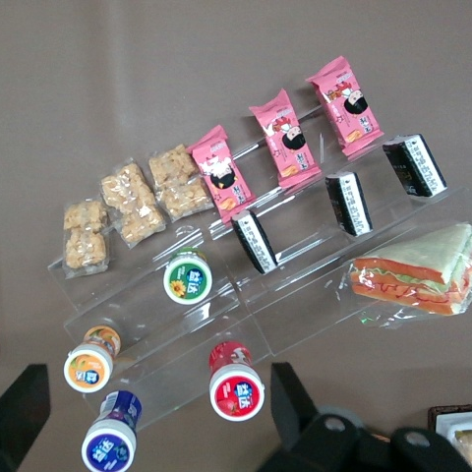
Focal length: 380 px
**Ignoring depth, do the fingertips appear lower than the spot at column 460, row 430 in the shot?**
No.

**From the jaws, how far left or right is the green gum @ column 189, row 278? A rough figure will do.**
Just about 0.01 metres right.

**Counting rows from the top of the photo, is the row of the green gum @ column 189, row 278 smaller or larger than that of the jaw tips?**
The row number is smaller for the green gum @ column 189, row 278.

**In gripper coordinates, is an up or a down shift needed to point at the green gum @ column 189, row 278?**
Move down.

